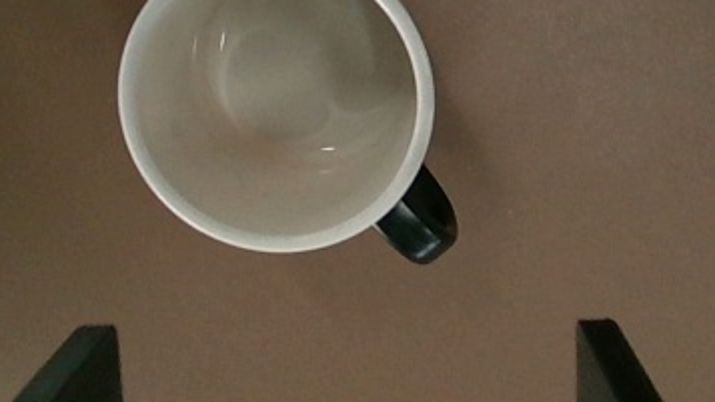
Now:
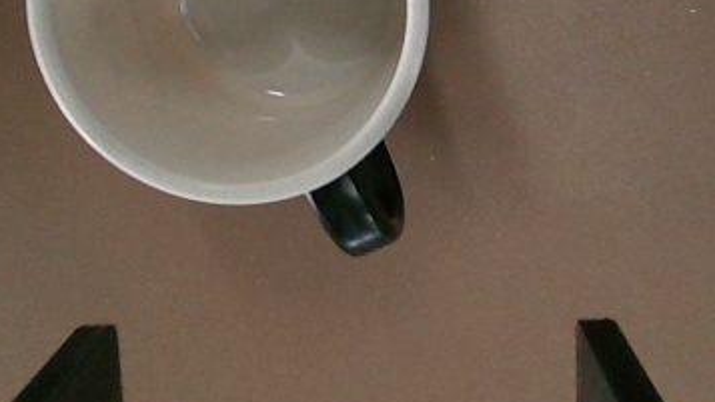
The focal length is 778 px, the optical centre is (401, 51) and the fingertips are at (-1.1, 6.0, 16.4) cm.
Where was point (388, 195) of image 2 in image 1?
[439, 209]
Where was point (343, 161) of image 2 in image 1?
[396, 190]
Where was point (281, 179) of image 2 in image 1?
[351, 218]
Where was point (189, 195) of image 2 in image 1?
[282, 249]
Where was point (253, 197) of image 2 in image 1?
[332, 238]
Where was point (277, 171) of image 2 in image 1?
[346, 212]
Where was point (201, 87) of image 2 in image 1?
[267, 160]
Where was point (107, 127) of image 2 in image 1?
[205, 211]
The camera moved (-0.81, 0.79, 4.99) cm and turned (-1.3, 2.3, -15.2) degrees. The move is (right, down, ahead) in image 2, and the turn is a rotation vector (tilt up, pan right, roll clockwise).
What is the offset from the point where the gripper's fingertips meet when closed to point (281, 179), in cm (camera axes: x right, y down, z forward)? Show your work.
Same point in image 1: (351, 218)
Lens distortion: small
With the camera's turn undone = (351, 218) rotated by (1.3, -2.3, 15.2) degrees = (280, 177)
Disparity in y = 177 - 179 = -2 px, too small to triangulate
Depth by eye ~ 18.6 cm
Right of the camera = (x - centre x) * depth / focal length = (281 - 401) * 18.6 / 778 = -2.9 cm
Down from the camera = (y - centre y) * depth / focal length = (179 - 51) * 18.6 / 778 = 3.1 cm
From the fingertips = (right, down, depth) - fingertips = (-2.9, 3.1, 18.6) - (-1.1, 6.0, 16.4) = (-1.8, -2.9, 2.2) cm
Between the fingers? no
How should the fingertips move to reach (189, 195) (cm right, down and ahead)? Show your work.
Same point in image 1: (282, 249)
Lens distortion: small, but there's too little parallax to triangulate reliably
Depth by eye ~ 18.4 cm
Right of the camera = (x - centre x) * depth / focal length = (189 - 401) * 18.4 / 778 = -5.0 cm
Down from the camera = (y - centre y) * depth / focal length = (195 - 51) * 18.4 / 778 = 3.4 cm
From the fingertips = (right, down, depth) - fingertips = (-5.0, 3.4, 18.4) - (-1.1, 6.0, 16.4) = (-3.9, -2.6, 2.0) cm
Between the fingers? no
